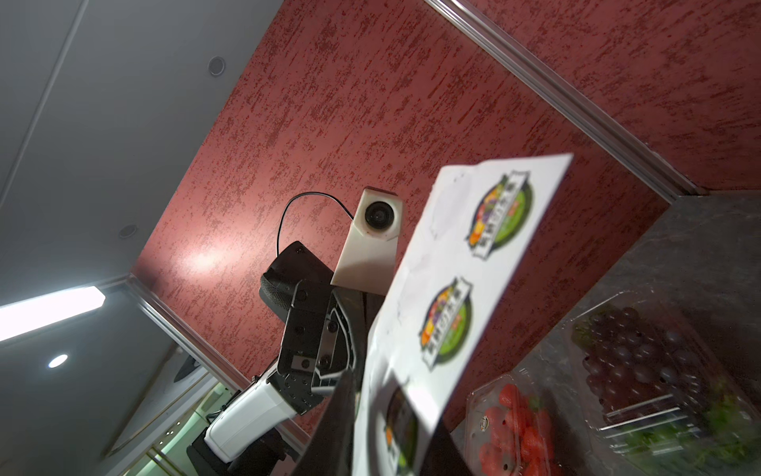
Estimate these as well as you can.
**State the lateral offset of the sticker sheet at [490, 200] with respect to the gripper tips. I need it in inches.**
right: 1 inch

